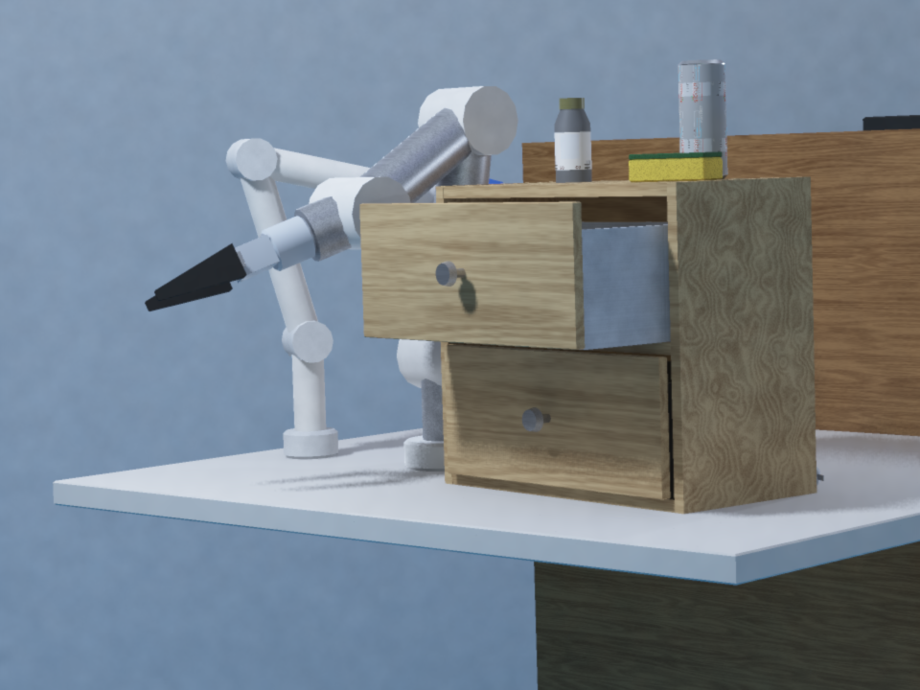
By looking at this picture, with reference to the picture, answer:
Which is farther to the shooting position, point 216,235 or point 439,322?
point 216,235

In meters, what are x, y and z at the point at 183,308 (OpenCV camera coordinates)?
(-0.586, -0.078, 5.295)

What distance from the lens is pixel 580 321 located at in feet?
8.440

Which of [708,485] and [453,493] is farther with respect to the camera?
[453,493]

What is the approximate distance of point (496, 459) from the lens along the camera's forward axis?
9.396 feet

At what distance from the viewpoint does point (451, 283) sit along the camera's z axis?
268.3cm

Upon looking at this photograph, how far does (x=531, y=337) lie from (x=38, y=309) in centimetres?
278.6

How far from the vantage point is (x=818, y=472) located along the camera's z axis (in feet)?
9.258

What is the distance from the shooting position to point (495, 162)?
5401 mm

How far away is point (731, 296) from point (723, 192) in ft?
0.370

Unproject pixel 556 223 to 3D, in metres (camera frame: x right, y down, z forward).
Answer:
(0.100, -0.125, 2.581)

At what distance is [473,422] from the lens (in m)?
2.891

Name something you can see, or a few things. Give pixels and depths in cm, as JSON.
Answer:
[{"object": "bottle", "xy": [572, 142], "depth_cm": 292.4}, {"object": "can", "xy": [702, 107], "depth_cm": 279.6}]

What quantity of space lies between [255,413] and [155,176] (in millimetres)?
546

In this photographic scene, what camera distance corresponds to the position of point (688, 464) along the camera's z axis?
8.699 ft

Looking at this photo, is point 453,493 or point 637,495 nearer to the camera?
point 637,495

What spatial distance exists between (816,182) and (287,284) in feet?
2.400

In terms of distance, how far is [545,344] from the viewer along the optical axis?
2607mm
